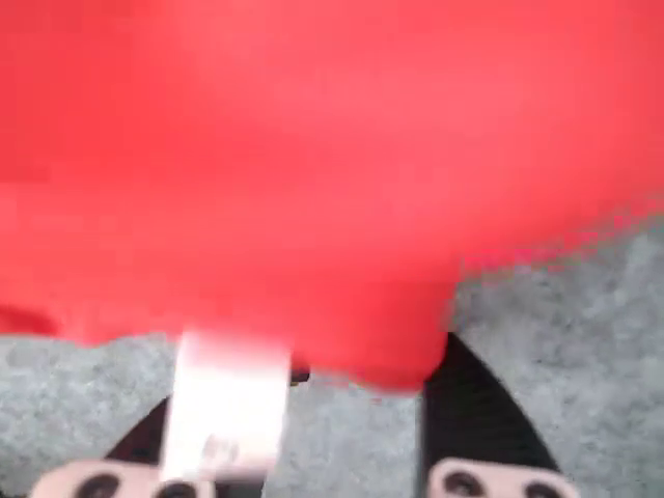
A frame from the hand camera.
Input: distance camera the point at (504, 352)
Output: 0.129 m
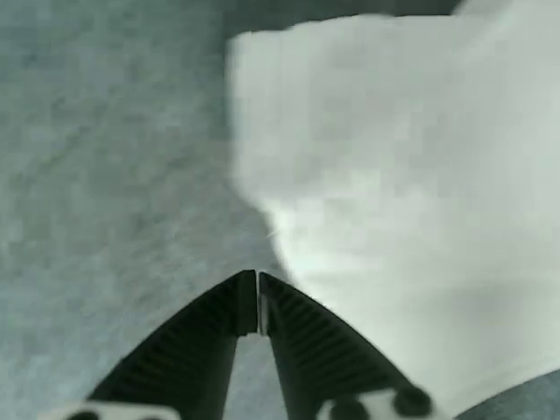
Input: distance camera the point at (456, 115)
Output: 0.157 m
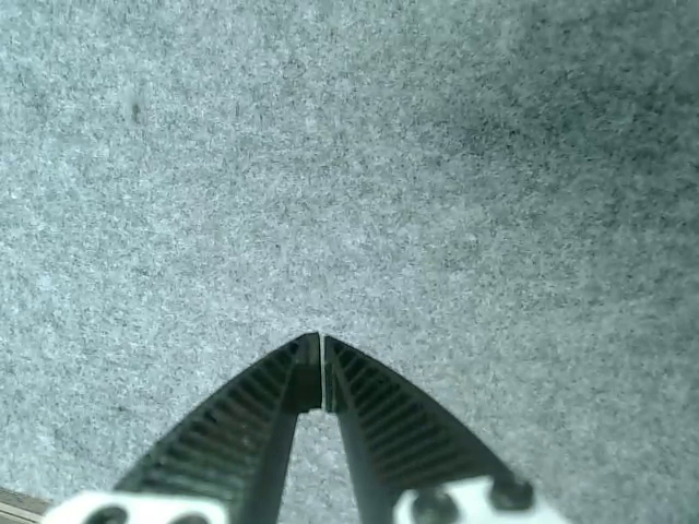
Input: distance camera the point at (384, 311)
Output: 0.237 m
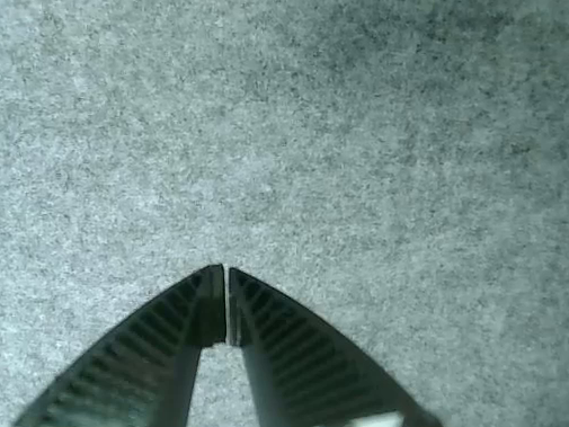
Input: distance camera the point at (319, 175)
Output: 0.215 m
